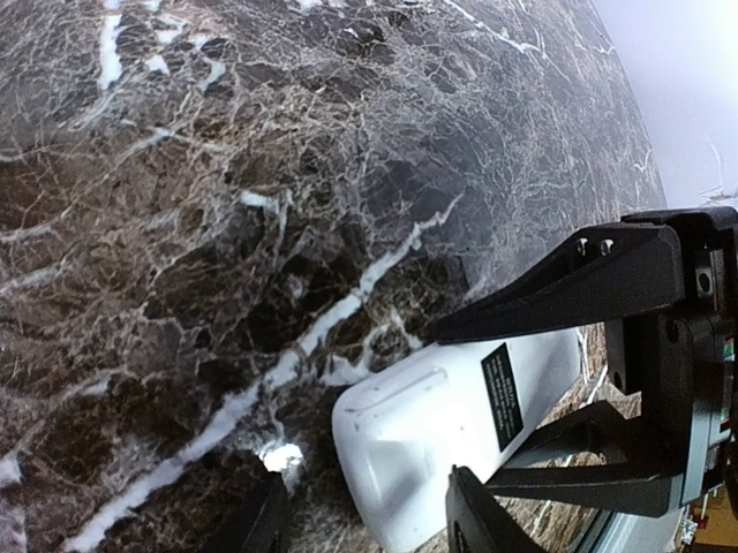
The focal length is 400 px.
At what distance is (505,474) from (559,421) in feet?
0.137

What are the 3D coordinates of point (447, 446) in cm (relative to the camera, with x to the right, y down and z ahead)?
(2.7, 5.0, 10.9)

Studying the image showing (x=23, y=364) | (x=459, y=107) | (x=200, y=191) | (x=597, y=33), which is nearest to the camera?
(x=23, y=364)

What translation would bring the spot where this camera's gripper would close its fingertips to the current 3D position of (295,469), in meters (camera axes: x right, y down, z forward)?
(-0.020, -0.001, 0.008)

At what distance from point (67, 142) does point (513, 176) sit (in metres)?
0.185

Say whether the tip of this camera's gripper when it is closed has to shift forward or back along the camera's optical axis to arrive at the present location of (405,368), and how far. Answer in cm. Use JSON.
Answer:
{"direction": "forward", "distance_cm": 1.8}

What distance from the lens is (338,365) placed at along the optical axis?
112 mm

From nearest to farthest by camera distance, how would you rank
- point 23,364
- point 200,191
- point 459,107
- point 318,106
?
point 23,364
point 200,191
point 318,106
point 459,107

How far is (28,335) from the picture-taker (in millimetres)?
65

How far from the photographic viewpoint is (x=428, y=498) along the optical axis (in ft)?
0.338

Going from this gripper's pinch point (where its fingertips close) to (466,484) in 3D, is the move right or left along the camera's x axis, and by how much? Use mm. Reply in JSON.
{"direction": "right", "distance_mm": 22}

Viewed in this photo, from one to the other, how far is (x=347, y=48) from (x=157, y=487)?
0.151 meters

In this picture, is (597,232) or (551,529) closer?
(597,232)

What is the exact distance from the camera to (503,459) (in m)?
0.126

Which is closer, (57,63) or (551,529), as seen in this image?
(57,63)

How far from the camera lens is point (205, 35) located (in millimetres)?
97

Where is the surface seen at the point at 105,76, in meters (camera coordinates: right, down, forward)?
(-0.066, -0.052, 0.079)

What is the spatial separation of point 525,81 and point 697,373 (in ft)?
0.651

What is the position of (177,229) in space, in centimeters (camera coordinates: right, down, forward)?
(-4.4, -1.2, 8.9)

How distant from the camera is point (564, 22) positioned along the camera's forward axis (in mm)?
308

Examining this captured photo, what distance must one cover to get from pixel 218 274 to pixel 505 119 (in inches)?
6.57

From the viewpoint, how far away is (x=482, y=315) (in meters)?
0.114

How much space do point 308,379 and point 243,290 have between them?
0.030m

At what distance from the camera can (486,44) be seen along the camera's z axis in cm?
19.1

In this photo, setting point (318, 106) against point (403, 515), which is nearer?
point (403, 515)

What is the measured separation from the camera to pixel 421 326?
0.133m

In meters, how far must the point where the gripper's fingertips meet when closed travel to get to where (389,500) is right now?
0.010
